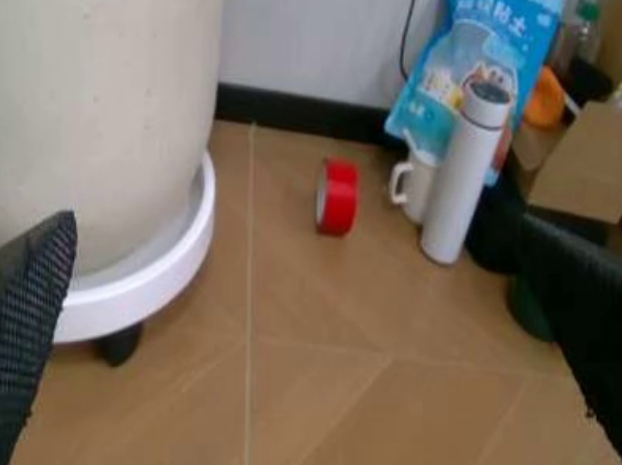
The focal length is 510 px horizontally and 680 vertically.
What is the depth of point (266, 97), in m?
1.048
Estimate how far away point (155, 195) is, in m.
0.566
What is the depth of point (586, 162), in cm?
75.6
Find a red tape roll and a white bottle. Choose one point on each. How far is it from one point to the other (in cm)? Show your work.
Red tape roll: pixel (339, 196), depth ~ 81.8 cm
White bottle: pixel (461, 174), depth ~ 78.6 cm
Gap in the image plane ~ 18.3 cm
Depth gap = 81.8 - 78.6 = 3.2 cm
Distance = sqrt(gap in the image plane**2 + depth gap**2) = sqrt(18.3**2 + 3.2**2) = 18.6 cm
